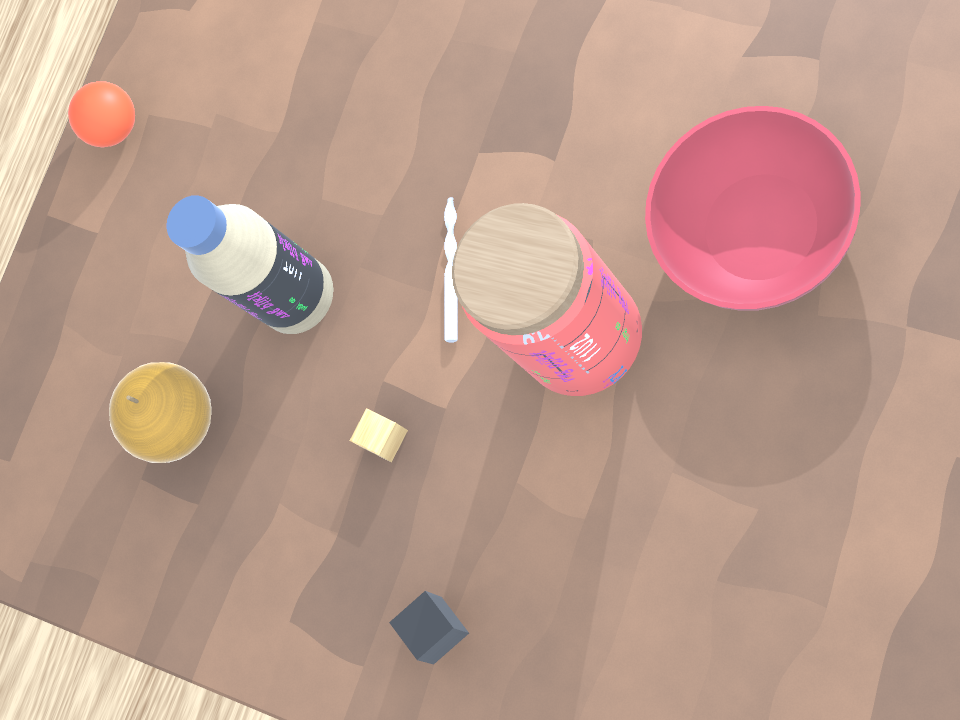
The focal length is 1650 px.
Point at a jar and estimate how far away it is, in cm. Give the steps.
Position in the image: (546, 299)
Endpoints: (500, 347), (595, 252)
Size in the image = √((595 − 500)² + (347 − 252)²) = 134 px
True size ≈ 6.8 cm
Distance from the camera = focal length × true size / size in the image = 1650 × 6.8 / 134 = 83.7 cm
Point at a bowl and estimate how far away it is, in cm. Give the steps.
Position in the image: (753, 208)
Endpoints: (651, 182), (854, 233)
Size in the image = √((854 − 651)² + (233 − 182)²) = 209 px
True size ≈ 11.6 cm
Distance from the camera = focal length × true size / size in the image = 1650 × 11.6 / 209 = 91.6 cm
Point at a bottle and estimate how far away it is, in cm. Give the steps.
Position in the image: (251, 264)
Endpoints: (225, 297), (272, 225)
Size in the image = √((272 − 225)² + (297 − 225)²) = 86 px
True size ≈ 4.9 cm
Distance from the camera = focal length × true size / size in the image = 1650 × 4.9 / 86 = 94.0 cm
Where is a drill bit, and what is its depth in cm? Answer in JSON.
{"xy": [449, 291], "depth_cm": 98.2}
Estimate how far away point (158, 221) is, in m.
1.070
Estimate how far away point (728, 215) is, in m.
0.942
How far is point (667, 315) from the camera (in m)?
0.942
